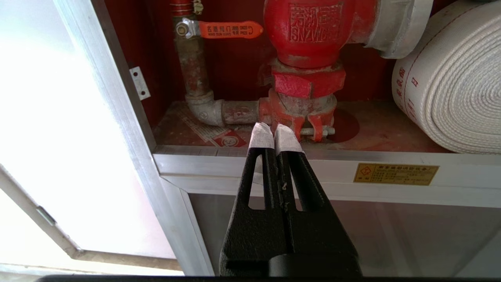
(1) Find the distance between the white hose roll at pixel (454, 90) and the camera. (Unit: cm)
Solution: 27.9 centimeters or so.
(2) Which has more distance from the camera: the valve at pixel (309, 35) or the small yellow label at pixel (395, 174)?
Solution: The small yellow label.
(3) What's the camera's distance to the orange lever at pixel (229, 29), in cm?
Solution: The camera is 27.5 centimeters from the orange lever at pixel (229, 29).
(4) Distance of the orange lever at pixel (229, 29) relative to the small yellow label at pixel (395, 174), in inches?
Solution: Just about 10.3 inches.
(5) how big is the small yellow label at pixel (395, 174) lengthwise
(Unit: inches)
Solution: 3.7 inches.
